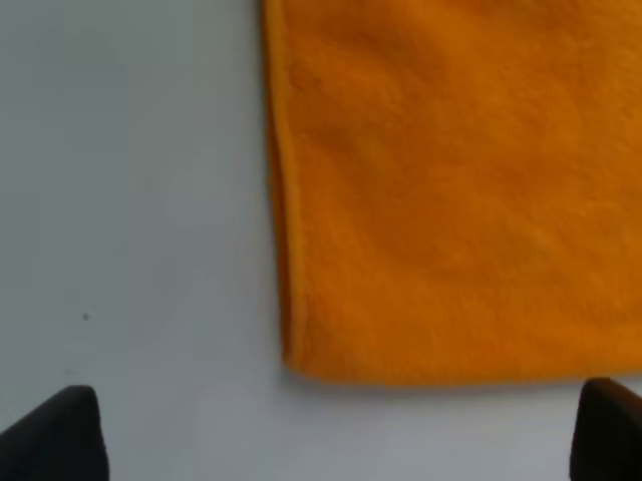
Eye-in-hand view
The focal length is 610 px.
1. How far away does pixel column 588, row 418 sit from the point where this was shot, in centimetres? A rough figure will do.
Around 11 cm.
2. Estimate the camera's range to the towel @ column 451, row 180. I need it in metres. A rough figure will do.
I'd estimate 0.23 m.
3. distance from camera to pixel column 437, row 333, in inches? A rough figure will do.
Close to 9 in.
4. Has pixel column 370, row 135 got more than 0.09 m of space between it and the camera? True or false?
true
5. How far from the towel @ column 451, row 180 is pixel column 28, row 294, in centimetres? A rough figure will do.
It comes to 16 cm.
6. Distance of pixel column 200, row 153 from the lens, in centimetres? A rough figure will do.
Roughly 22 cm.
